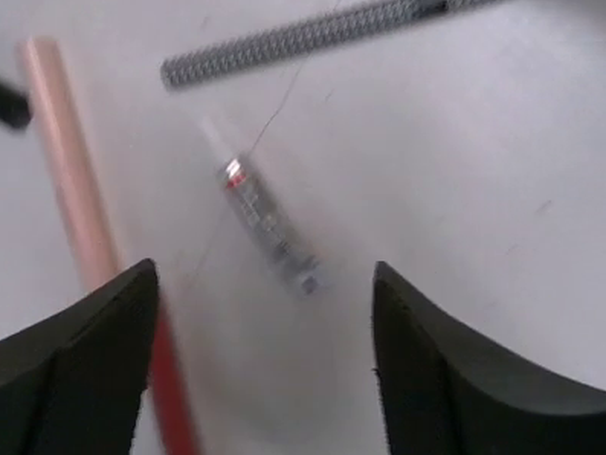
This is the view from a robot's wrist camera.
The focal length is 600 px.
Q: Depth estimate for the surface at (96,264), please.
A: About 21.6 cm
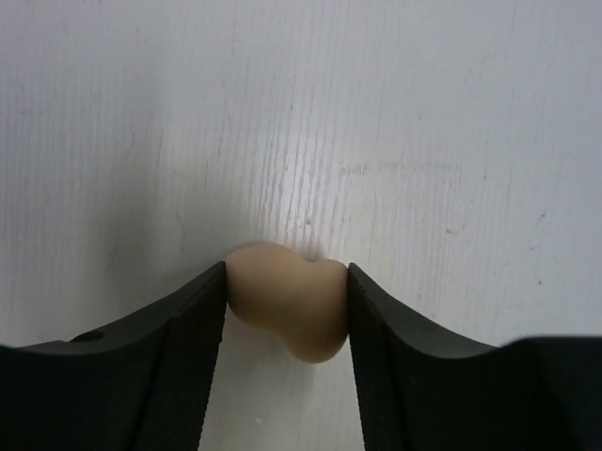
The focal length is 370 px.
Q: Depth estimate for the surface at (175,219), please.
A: About 14.7 cm
